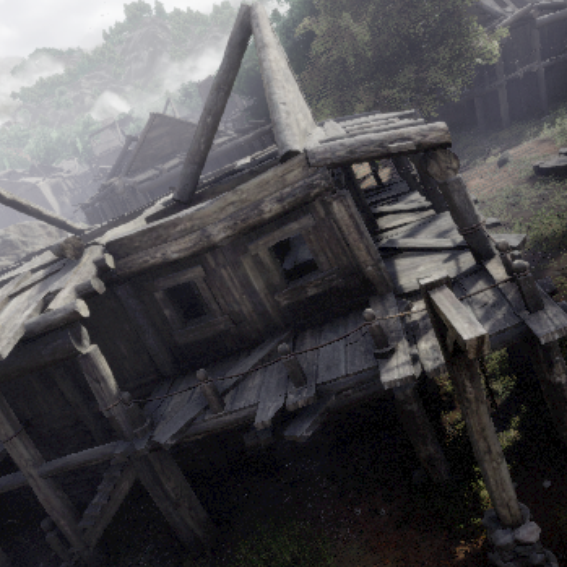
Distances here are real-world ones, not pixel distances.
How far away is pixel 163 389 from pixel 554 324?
7334 mm

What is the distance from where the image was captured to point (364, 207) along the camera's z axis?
47.2ft

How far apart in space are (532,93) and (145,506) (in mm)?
33594

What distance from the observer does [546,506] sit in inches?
312

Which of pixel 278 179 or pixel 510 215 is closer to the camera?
pixel 278 179

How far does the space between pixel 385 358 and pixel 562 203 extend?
46.8 feet

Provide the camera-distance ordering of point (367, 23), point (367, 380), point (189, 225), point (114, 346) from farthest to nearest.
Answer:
point (367, 23)
point (114, 346)
point (189, 225)
point (367, 380)

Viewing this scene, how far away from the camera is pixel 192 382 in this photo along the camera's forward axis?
10.4 metres

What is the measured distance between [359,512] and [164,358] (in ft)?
16.6

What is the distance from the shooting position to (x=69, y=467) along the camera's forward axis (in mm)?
9454

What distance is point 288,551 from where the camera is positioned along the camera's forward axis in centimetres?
813

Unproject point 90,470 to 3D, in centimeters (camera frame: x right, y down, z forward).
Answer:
(-474, 461, 1222)

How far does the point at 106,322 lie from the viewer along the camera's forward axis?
36.2 ft

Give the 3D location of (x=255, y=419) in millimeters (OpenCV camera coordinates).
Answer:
(-445, 2206, 8085)

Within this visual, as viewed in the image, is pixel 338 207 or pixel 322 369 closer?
pixel 322 369

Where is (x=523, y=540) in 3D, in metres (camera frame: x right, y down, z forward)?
(3.05, 3.27, 6.27)

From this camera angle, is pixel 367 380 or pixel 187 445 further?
pixel 187 445

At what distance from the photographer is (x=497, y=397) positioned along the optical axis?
10544 mm

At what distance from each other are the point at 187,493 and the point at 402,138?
752 centimetres

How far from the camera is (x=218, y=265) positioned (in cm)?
1044

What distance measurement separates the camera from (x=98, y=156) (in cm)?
8204

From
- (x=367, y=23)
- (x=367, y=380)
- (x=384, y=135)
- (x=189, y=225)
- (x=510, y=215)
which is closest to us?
(x=367, y=380)

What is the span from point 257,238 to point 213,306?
66.5 inches
